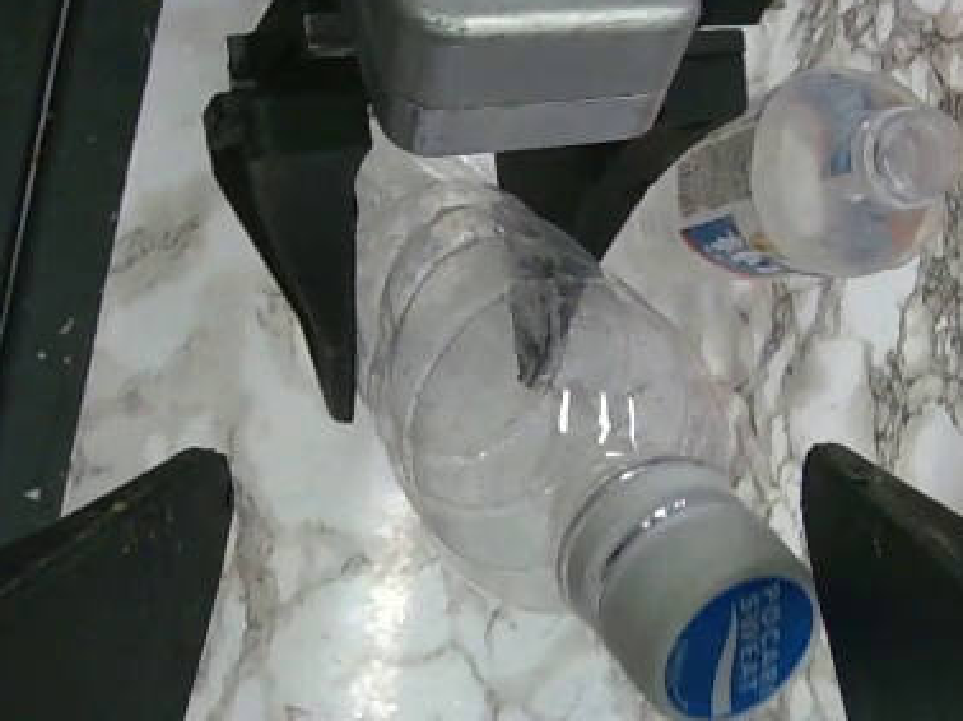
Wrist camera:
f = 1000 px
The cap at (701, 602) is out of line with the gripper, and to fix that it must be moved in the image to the left.
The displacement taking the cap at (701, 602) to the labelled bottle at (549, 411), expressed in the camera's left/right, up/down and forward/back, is 2.0cm to the left, 2.3cm up and 3.6cm forward.
